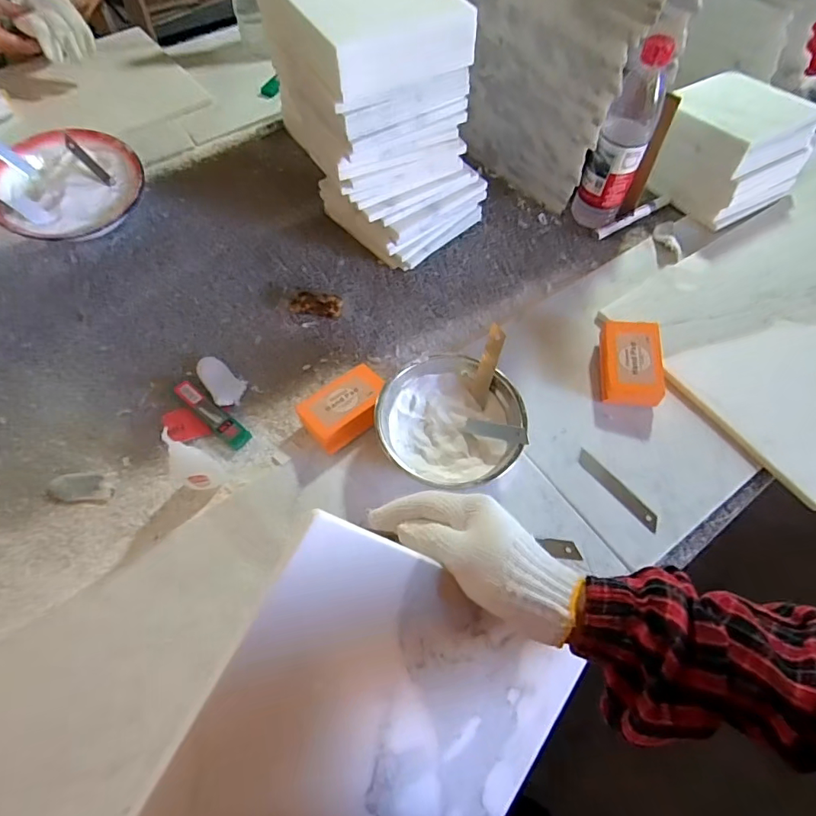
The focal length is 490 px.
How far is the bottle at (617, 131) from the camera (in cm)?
62.9
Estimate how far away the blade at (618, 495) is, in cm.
50.3
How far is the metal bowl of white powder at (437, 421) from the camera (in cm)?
51.1
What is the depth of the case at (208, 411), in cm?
54.1
